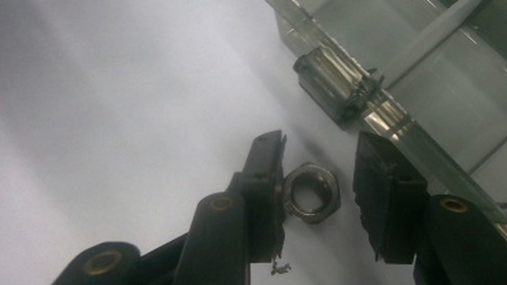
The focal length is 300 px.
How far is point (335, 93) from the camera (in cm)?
9.3
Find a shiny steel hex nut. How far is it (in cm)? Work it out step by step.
Pixel: (311, 177)
Endpoints: (311, 163), (311, 224)
Span in pixels = 224 - 163 = 61 px
Real span: about 2.1 cm
Distance from the camera = focal length * real span / span in pixels = 300 * 2.1 / 61 = 10.3 cm
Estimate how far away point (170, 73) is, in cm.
13.2
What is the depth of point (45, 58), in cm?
13.7
